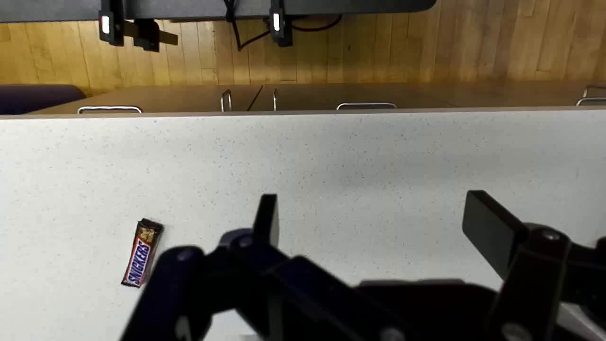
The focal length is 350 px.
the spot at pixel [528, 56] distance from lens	133 cm
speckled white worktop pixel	[331, 157]
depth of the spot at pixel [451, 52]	131 cm
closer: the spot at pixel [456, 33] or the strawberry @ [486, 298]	not in this picture
